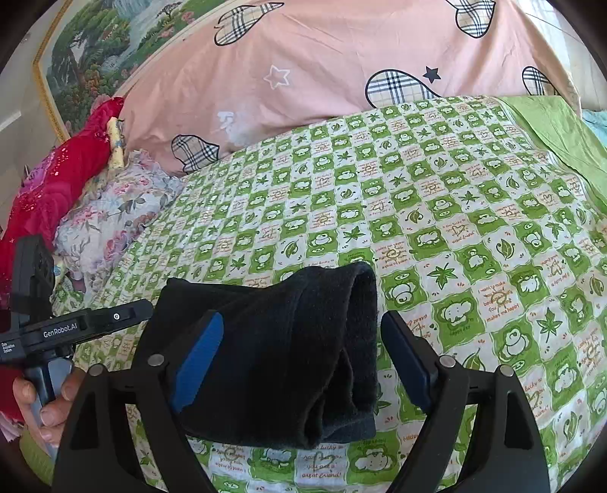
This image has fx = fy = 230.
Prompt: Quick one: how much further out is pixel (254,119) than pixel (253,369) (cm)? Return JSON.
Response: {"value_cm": 36.9}

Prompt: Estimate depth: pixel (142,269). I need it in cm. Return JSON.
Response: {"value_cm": 42.0}

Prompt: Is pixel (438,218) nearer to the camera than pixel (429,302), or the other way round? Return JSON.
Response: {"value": "pixel (429,302)"}

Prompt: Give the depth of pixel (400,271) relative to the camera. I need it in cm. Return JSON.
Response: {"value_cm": 21.5}

